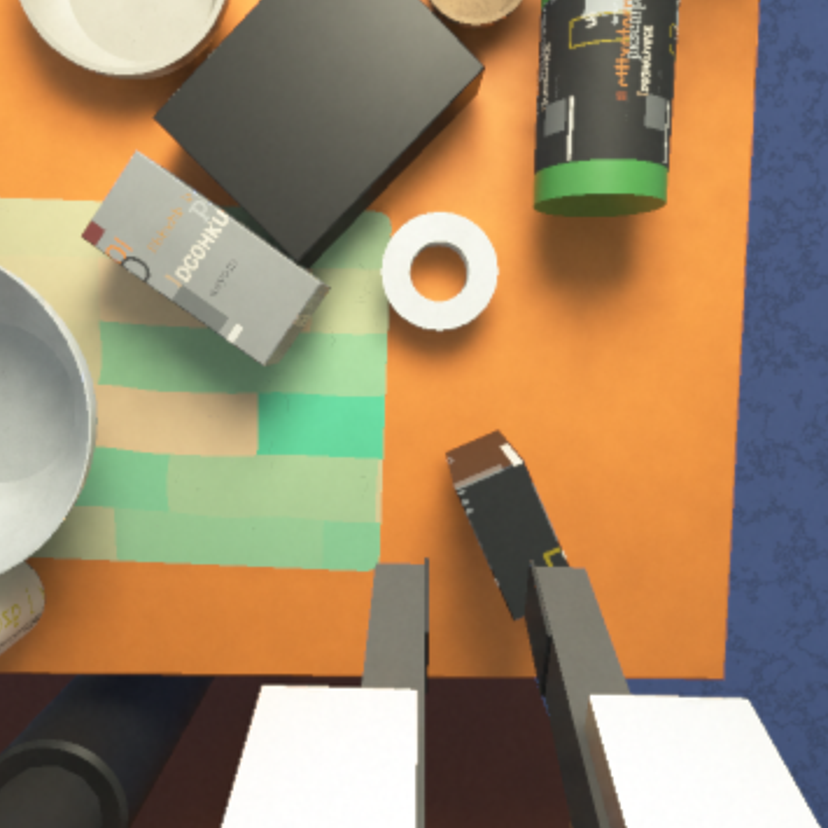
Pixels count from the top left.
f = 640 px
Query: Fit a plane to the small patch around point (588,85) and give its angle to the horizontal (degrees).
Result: roughly 27 deg
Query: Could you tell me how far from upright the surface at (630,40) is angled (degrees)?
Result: roughly 86 deg
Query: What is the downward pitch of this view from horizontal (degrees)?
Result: roughly 82 deg
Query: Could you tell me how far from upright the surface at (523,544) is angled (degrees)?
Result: roughly 90 deg
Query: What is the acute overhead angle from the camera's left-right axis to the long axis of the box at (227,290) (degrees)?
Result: roughly 36 deg
